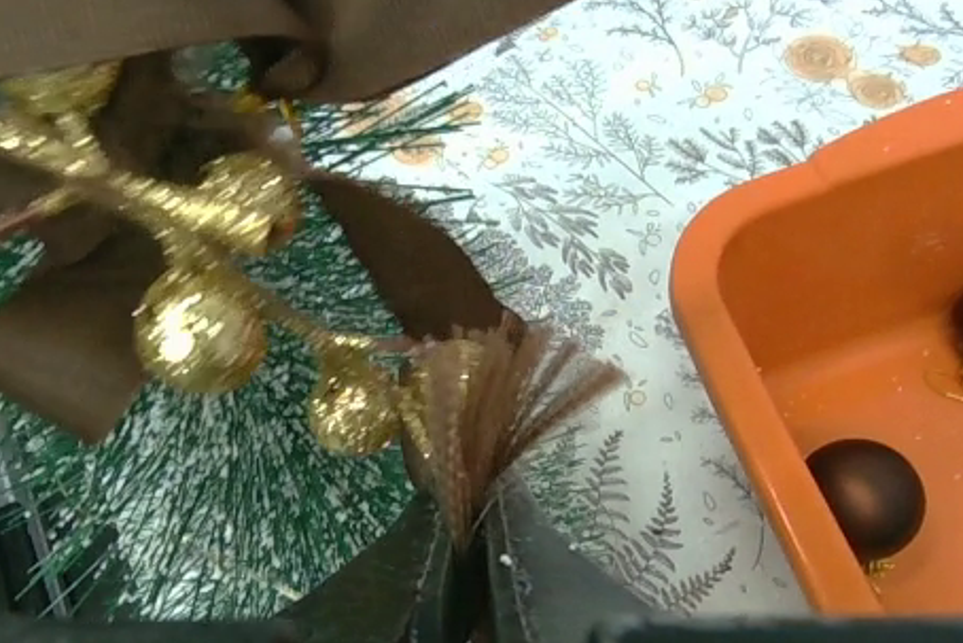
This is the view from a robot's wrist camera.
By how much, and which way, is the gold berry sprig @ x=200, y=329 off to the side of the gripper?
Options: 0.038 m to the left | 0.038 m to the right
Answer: 0.038 m to the left
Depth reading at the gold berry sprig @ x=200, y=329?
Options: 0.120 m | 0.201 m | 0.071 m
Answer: 0.120 m
